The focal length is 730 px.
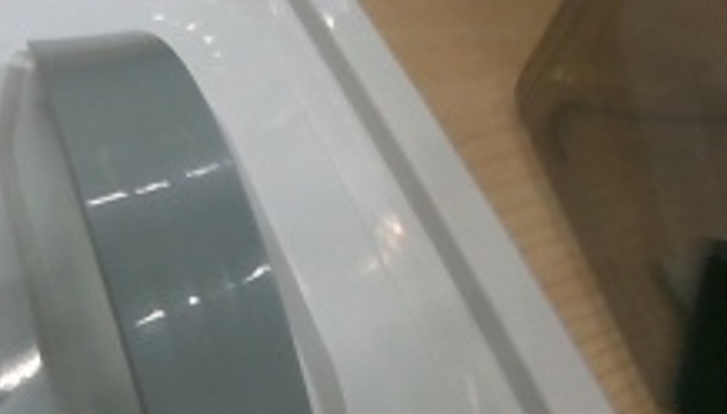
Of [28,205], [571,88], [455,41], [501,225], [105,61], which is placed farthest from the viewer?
[455,41]

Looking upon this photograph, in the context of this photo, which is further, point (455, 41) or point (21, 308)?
point (455, 41)

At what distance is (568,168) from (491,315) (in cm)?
6.6

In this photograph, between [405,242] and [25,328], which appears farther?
[405,242]

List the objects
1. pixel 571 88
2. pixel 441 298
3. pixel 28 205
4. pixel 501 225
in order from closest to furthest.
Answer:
1. pixel 28 205
2. pixel 441 298
3. pixel 501 225
4. pixel 571 88

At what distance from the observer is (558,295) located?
0.645 ft

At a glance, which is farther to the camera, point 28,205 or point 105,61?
point 28,205

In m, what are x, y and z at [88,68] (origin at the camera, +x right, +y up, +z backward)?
(-0.050, 0.025, -0.127)

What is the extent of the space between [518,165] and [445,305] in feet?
0.198

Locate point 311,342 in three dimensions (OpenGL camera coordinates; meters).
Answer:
(-0.012, -0.030, -0.159)

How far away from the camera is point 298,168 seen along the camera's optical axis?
0.616 feet

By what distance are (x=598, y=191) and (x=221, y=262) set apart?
0.453 ft

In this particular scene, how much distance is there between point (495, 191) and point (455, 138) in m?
0.020

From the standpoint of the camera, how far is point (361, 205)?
0.619 ft

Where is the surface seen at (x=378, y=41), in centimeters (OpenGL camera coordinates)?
(0.4, 5.0, -22.6)

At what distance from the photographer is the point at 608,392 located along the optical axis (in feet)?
0.602

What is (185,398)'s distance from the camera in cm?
10.3

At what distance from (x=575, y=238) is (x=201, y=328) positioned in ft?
0.441

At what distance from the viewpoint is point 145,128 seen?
118mm

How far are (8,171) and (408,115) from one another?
11.0cm

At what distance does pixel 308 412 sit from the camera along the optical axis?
111mm

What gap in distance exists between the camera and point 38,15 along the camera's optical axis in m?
0.185

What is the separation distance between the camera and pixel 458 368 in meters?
0.171
